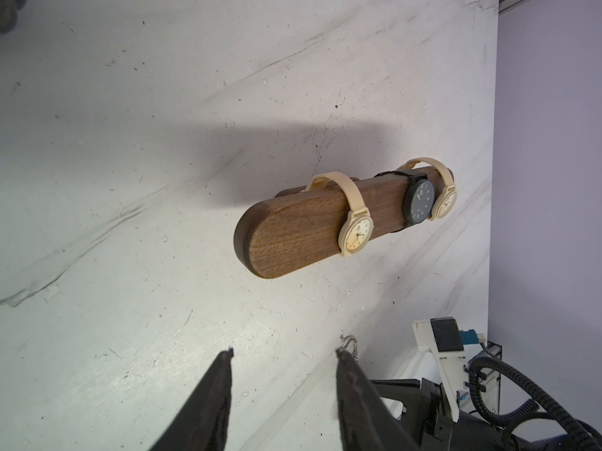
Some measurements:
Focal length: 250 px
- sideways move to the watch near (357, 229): Right: 0.054 meters.
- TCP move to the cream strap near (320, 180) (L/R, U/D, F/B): Right: 0.027 meters, up: 0.021 meters, forward: 0.142 meters.
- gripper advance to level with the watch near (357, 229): 0.109 meters.
